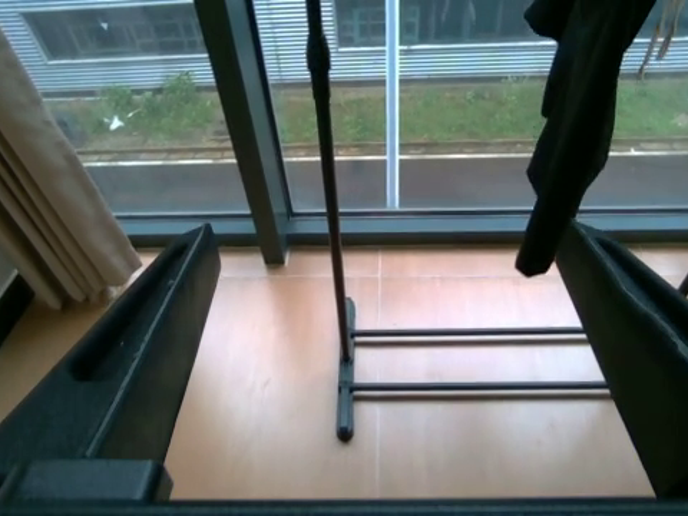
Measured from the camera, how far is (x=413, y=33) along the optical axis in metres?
1.078

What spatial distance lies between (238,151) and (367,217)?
0.470m

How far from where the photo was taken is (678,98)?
1.144 meters

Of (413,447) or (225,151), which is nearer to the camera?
(413,447)

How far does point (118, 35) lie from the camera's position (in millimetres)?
1093

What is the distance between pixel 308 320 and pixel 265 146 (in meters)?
0.461

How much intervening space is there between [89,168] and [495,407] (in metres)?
1.252

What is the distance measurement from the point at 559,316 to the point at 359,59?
0.828m

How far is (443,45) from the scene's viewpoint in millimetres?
1088

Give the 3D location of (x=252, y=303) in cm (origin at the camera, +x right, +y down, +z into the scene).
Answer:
(-25.1, 12.5, 130.8)

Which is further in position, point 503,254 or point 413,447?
point 503,254

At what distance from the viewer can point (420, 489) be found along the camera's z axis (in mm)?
957

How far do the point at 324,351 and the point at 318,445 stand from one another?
234 millimetres

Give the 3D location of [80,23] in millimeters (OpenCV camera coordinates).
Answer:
(-603, -538, 1087)

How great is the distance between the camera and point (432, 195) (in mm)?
1398

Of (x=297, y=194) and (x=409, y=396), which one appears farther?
(x=297, y=194)

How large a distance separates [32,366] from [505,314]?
4.054 feet

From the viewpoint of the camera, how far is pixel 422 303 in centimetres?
126.9

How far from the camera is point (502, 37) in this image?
3.508 feet

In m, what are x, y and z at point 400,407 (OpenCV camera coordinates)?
(0.131, 0.345, 1.078)

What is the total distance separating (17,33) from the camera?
3.589ft
